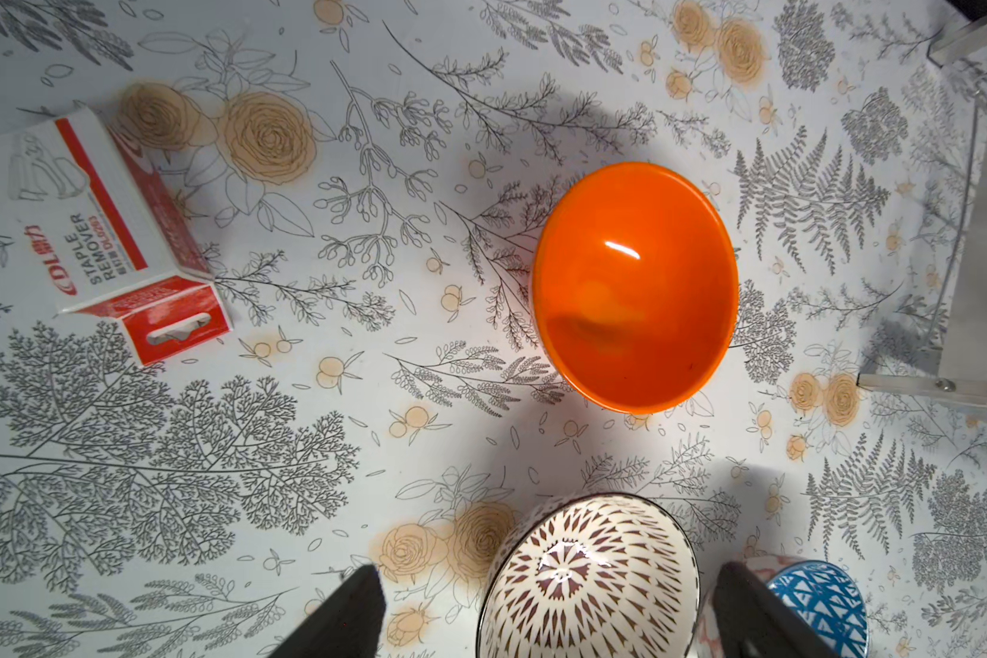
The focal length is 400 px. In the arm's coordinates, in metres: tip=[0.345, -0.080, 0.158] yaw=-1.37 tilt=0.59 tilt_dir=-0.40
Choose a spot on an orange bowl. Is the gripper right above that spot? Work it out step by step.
Orange bowl: at (634, 284)
Going straight down, the gripper lands at: (458, 454)
Offset right in the picture: about 0.099 m
Offset up in the picture: about 0.090 m
Picture right, in the arm's axes = (cos(yaw), sin(yaw)) = (cos(-1.37), sin(-1.37)) = (0.199, -0.980)
Picture up, in the arm's axes = (-sin(yaw), cos(yaw)) = (0.980, 0.199)
Move = offset right * picture right + offset up * picture up = 0.099 * (0.199, -0.980) + 0.090 * (0.980, 0.199) = (0.108, -0.079) m
New position = tip + move = (0.345, -0.080) + (0.108, -0.079) = (0.453, -0.159) m
Distance to move = sqrt(0.108^2 + (-0.079)^2) = 0.134 m
Lined up (within 0.02 m)? 0.134 >= 0.02, so no
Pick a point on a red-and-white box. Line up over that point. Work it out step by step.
Red-and-white box: at (91, 234)
Going straight down, the gripper lands at: (458, 454)
Offset right in the picture: about -0.137 m
Offset up in the picture: about 0.092 m
Picture right, in the arm's axes = (cos(yaw), sin(yaw)) = (cos(-1.37), sin(-1.37)) = (0.199, -0.980)
Picture up, in the arm's axes = (-sin(yaw), cos(yaw)) = (0.980, 0.199)
Move = offset right * picture right + offset up * picture up = -0.137 * (0.199, -0.980) + 0.092 * (0.980, 0.199) = (0.063, 0.153) m
New position = tip + move = (0.345, -0.080) + (0.063, 0.153) = (0.408, 0.073) m
Distance to move = sqrt(0.063^2 + 0.153^2) = 0.165 m
Lined up already (within 0.02 m)? 0.165 >= 0.02, so no
